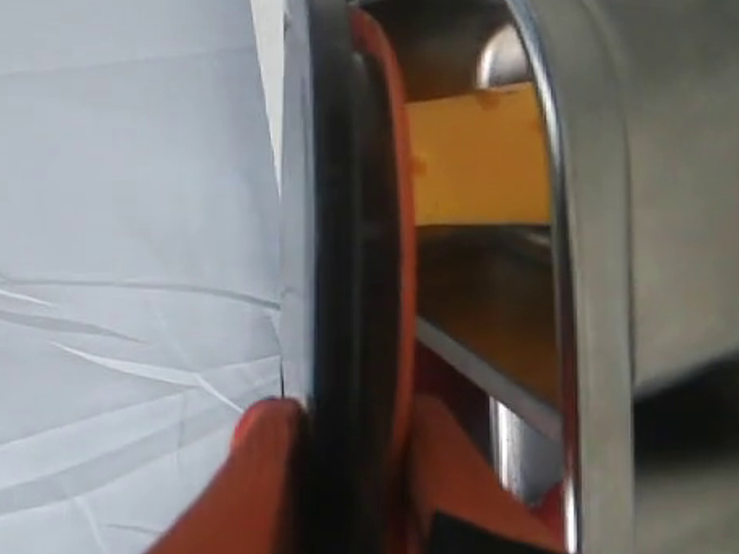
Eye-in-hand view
> For pixel <213, 91> and pixel <674, 438>, which is farther from the camera? Tell me briefly.
It's pixel <213, 91>.
> For pixel <431, 164> and pixel <491, 511>, which is farther from the camera? Tell me briefly.
It's pixel <431, 164>.
> For pixel <439, 480> and pixel <718, 357>, which is farther from the camera? Tell me briefly.
It's pixel <718, 357>.
> Give me the direct distance from pixel <491, 511> to pixel <439, 480>. Tell me briefly.
My estimate is 0.8 cm.
